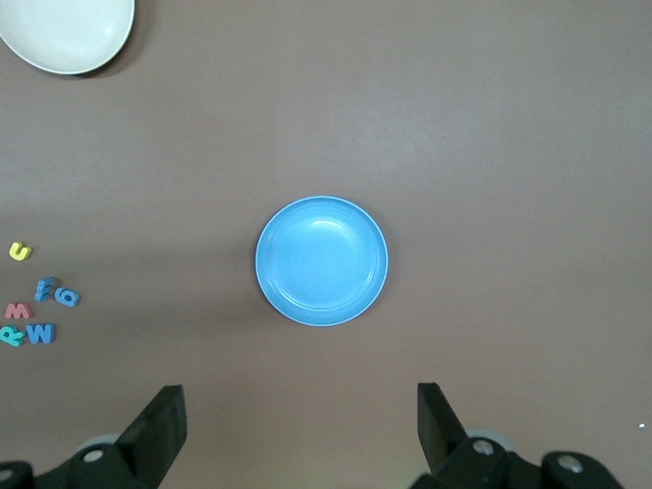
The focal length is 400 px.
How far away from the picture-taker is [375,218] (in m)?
0.603

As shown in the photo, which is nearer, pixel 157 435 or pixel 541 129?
pixel 157 435

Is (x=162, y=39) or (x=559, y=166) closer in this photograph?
(x=162, y=39)

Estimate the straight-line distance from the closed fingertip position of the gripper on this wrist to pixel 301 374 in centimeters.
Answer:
50.2

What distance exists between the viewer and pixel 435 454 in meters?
0.125

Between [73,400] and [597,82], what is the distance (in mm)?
958

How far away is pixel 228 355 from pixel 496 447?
0.583 m

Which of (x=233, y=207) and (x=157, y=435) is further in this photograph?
(x=233, y=207)

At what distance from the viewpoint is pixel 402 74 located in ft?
1.873

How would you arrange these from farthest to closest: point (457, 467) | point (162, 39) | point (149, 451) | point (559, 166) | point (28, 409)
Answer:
point (28, 409), point (559, 166), point (162, 39), point (149, 451), point (457, 467)

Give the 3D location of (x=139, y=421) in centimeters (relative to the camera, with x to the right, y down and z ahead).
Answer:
(-5.9, 5.4, 12.1)

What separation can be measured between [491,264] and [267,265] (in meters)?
0.348

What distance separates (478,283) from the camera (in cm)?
62.1

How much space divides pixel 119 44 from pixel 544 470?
2.120 ft

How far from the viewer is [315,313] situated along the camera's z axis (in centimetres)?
61.1

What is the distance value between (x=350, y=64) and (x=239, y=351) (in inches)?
18.56

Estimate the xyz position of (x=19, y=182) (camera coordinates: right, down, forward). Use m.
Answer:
(-0.463, -0.095, 0.586)

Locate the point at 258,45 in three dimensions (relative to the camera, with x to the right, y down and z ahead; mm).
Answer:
(-100, -288, 561)

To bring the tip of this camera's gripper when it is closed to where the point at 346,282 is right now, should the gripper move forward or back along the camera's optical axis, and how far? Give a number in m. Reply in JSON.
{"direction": "forward", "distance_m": 0.449}

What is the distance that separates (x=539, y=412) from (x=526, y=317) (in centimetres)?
17.1

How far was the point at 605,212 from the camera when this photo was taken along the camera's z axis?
0.605 m

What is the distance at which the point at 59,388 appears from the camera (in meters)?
0.640

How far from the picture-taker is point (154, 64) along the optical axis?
22.15 inches

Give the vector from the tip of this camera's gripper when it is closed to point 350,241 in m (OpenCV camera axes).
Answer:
(0.045, -0.066, 0.440)

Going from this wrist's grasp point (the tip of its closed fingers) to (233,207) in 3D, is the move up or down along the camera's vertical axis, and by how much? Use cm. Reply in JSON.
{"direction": "up", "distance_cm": 11.9}

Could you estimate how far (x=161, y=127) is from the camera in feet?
1.893

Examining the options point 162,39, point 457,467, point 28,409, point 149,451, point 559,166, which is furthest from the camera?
point 28,409
